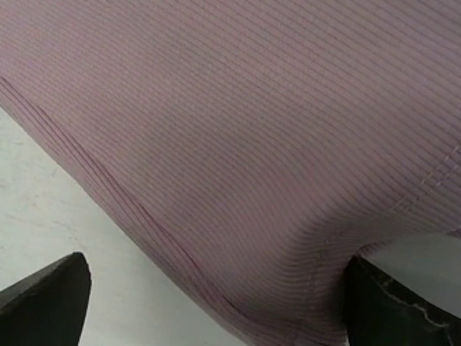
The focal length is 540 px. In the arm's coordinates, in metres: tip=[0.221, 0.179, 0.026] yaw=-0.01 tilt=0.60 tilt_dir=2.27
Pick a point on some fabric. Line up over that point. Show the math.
Fabric: at (297, 72)
Spot straight below the gripper: (228, 257)
Gap right in the image ≈ 0.017 m
Gap up in the image ≈ 0.054 m
Image right, in the arm's axes = (cos(yaw), sin(yaw)) = (cos(-0.01), sin(-0.01)) = (1.000, -0.010)
Image up, in the arm's axes = (-sin(yaw), cos(yaw)) = (0.010, 1.000)
Move = gap right * image right + gap up * image up = 0.017 * (1.000, -0.010) + 0.054 * (0.010, 1.000) = (0.018, 0.054) m
Target = tip + move = (0.221, 0.179) + (0.018, 0.054) = (0.239, 0.233) m
Distance to move = sqrt(0.018^2 + 0.054^2) = 0.057 m
Lined up before moving (within 0.02 m)? 0.057 >= 0.02, so no
